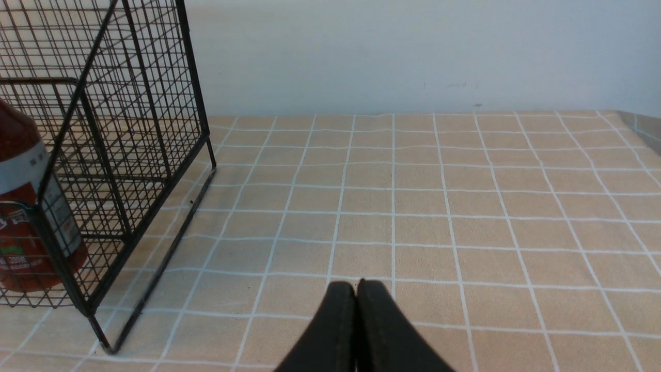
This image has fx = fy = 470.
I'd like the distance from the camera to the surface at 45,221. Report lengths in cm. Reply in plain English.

In camera coordinates, the surface at 45,221 has a depth of 24.3 cm.

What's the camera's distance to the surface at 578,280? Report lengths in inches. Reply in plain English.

The camera sees the surface at 578,280 at a depth of 13.7 in.

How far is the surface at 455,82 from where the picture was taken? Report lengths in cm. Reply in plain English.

From where the picture was taken, the surface at 455,82 is about 59.1 cm away.

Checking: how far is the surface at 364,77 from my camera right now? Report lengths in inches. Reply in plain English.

The distance between the lens and the surface at 364,77 is 23.4 in.

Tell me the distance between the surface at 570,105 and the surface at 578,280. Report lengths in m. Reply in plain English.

The 3D distance between the surface at 570,105 and the surface at 578,280 comes to 0.332 m.

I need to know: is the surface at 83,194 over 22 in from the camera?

nope

